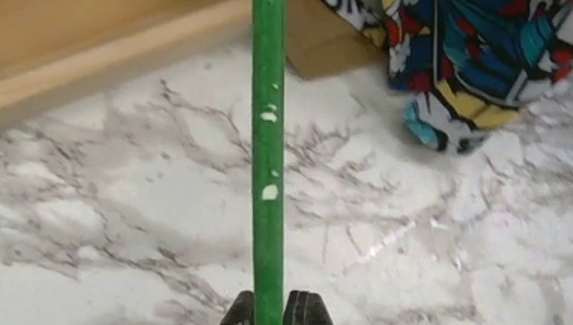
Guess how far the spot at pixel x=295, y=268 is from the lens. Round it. From the viewpoint of this photo, the spot at pixel x=295, y=268 is 48 cm away.
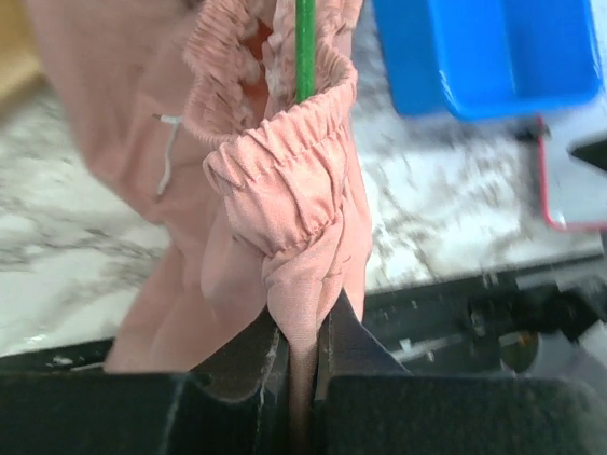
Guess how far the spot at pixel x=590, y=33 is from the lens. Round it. From the viewpoint of this photo, the spot at pixel x=590, y=33 is 61 cm away.
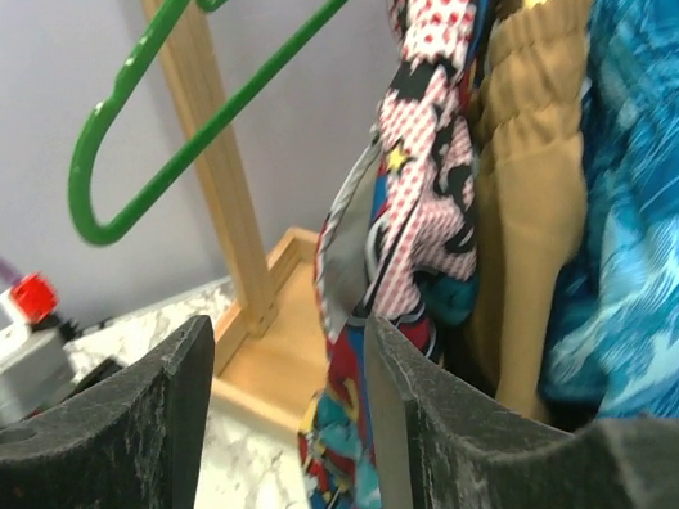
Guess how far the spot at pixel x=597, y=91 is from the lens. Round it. From the viewpoint of this photo, the spot at pixel x=597, y=91 is 18 cm away.
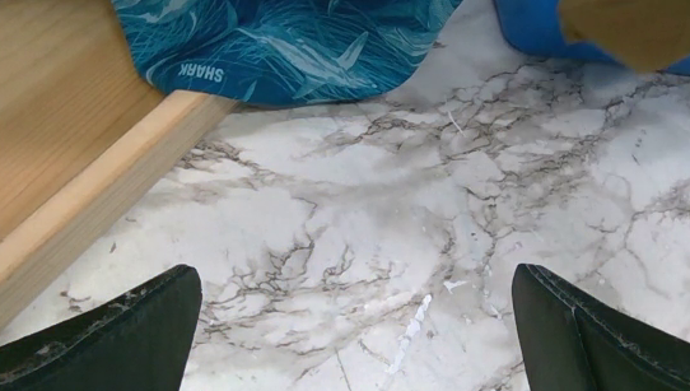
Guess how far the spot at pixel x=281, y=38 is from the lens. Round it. From the viewpoint of this photo, the spot at pixel x=281, y=38 is 36 cm away.
